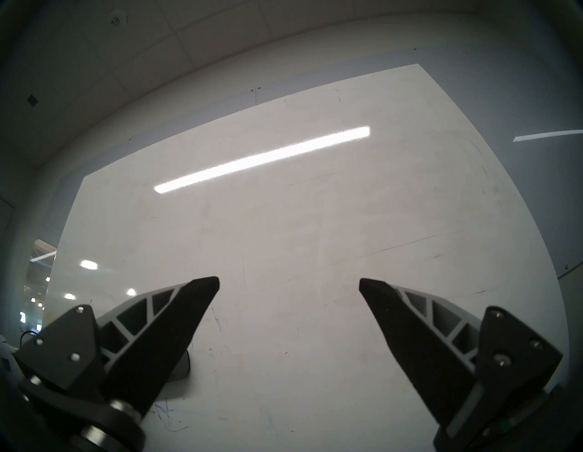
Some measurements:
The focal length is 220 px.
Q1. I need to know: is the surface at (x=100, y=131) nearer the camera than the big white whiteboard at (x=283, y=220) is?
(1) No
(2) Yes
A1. 1

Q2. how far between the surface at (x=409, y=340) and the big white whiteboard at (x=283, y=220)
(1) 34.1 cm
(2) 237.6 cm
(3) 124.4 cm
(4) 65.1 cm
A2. 1

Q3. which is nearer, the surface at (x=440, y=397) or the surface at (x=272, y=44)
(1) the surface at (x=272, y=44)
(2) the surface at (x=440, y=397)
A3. 2

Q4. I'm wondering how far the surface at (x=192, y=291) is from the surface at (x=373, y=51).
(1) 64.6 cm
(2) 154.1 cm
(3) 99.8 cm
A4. 2

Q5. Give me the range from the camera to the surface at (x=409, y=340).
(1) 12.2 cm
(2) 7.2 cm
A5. 2

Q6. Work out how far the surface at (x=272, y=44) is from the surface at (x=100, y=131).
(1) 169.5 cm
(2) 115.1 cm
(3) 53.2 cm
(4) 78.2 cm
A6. 1

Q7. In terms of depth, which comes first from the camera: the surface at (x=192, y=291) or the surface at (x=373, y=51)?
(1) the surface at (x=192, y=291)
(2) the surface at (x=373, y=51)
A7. 1

